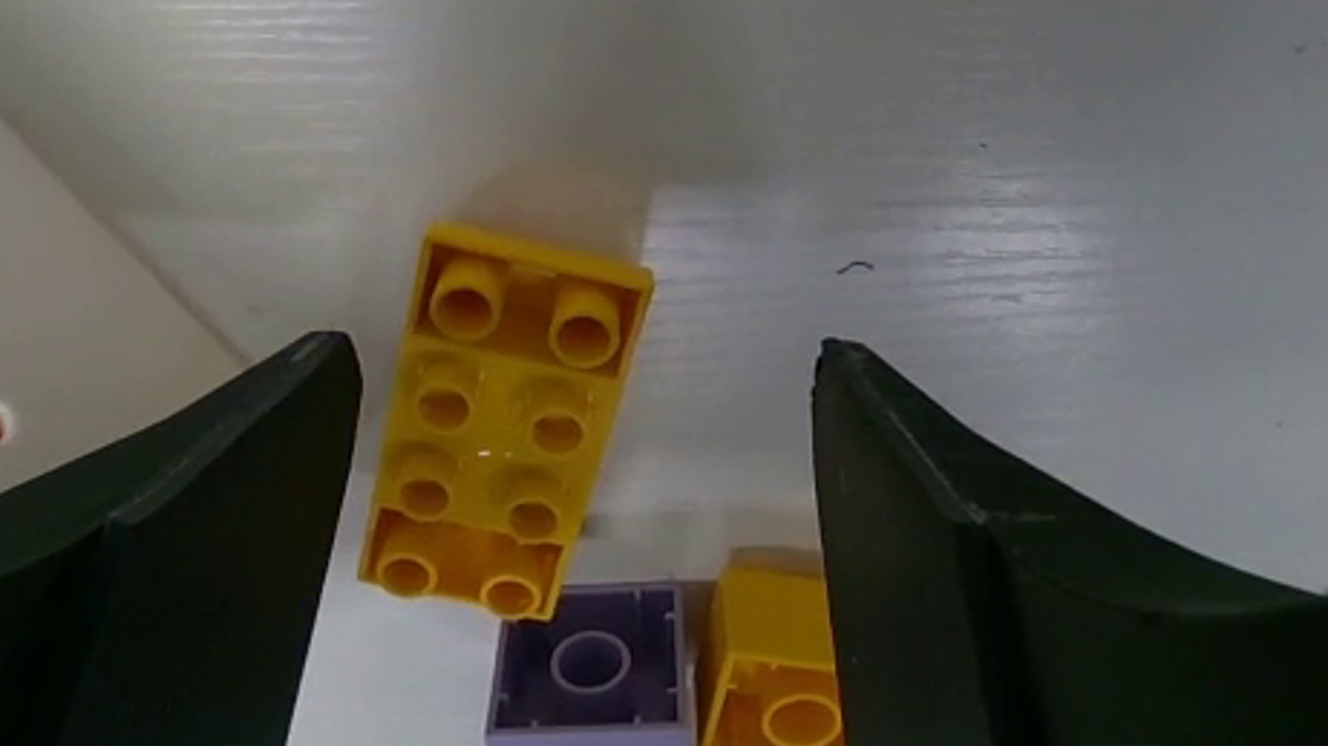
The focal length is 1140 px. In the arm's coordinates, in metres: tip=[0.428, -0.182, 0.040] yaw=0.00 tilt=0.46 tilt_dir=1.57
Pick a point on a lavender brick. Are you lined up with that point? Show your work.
Lavender brick: at (589, 733)
Where the gripper would land: (566, 347)
Offset right in the picture ≈ 0.003 m
Offset up in the picture ≈ -0.063 m
Picture right, in the arm's axes = (cos(yaw), sin(yaw)) = (cos(0.00), sin(0.00)) = (1.000, 0.000)
Picture up, in the arm's axes = (-sin(yaw), cos(yaw)) = (0.000, 1.000)
Move = offset right × picture right + offset up × picture up = 0.003 × (1.000, 0.000) + (-0.063) × (0.000, 1.000) = (0.003, -0.063) m
New position = tip + move = (0.428, -0.182) + (0.003, -0.063) = (0.431, -0.245) m
Distance to move = √(0.003² + (-0.063)²) = 0.063 m
Lined up (within 0.02 m)? 0.063 ≥ 0.02, so no
